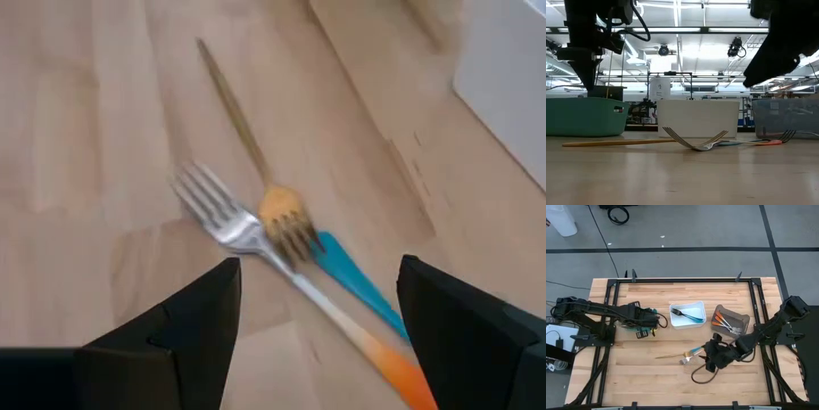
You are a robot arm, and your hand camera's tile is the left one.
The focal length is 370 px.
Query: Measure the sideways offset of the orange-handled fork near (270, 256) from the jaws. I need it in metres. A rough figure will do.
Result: 0.02 m to the left.
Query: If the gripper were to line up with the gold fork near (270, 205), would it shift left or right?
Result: Left.
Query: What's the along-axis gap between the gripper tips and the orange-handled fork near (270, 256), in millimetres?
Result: Around 89 mm.
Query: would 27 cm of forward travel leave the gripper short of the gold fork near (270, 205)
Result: Nope.
